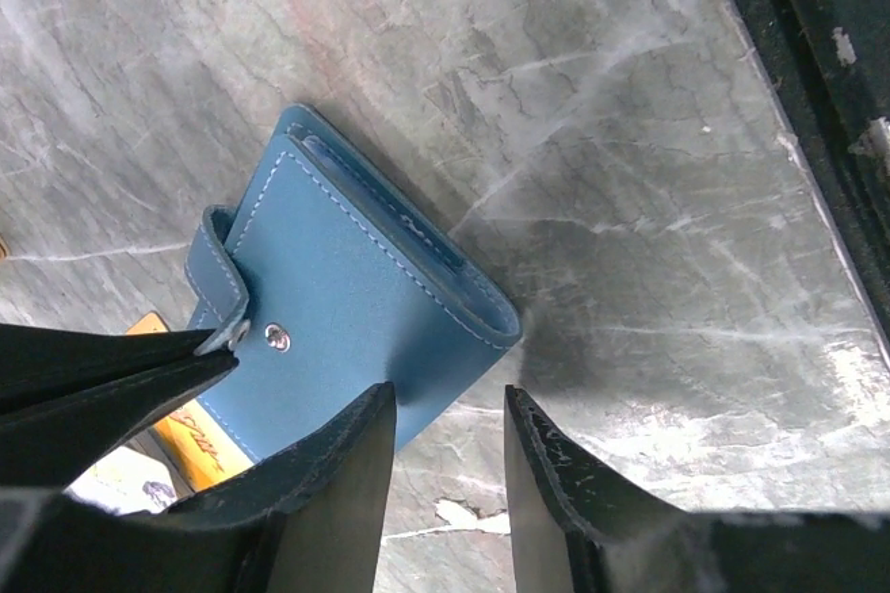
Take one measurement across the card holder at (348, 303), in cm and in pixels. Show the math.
Real span: about 8.2 cm
Opposite edges: (207, 211), (428, 423)
Apparent span = sqrt((428 - 207)^2 + (423 - 211)^2) = 306 px
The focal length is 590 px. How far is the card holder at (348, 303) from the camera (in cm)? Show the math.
Distance = focal length * real span / apparent span = 590 * 8.2 / 306 = 15.8 cm
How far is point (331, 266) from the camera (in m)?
0.14
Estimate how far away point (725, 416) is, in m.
0.13
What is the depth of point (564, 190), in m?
0.13
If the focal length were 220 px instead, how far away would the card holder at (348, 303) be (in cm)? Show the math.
Distance = focal length * real span / apparent span = 220 * 8.2 / 306 = 5.9 cm
